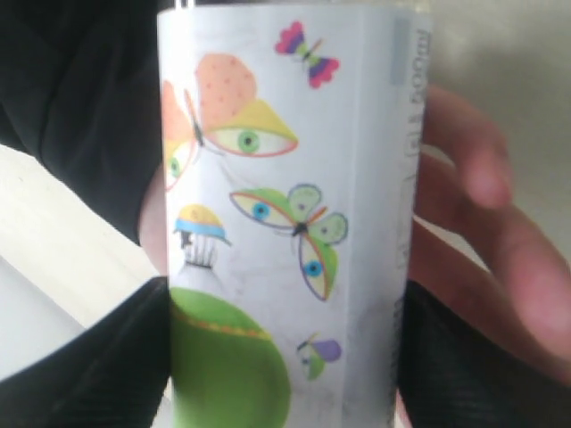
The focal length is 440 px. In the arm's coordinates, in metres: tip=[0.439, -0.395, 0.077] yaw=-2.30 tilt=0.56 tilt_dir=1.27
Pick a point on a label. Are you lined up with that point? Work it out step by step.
Label: pixel (294, 102)
Going straight down, the gripper lands at: (289, 311)
Offset right in the picture ≈ 0.006 m
Offset up in the picture ≈ 0.065 m
Picture right, in the arm's axes = (cos(yaw), sin(yaw)) = (cos(-2.30), sin(-2.30)) = (-0.666, -0.746)
Picture up, in the arm's axes = (-sin(yaw), cos(yaw)) = (0.746, -0.666)
Move = offset right × picture right + offset up × picture up = 0.006 × (-0.666, -0.746) + 0.065 × (0.746, -0.666) = (0.044, -0.048) m
New position = tip + move = (0.439, -0.395) + (0.044, -0.048) = (0.483, -0.443) m
Length of the move = √(0.044² + (-0.048)²) = 0.065 m
Lined up (within 0.02 m)? 0.065 ≥ 0.02, so no
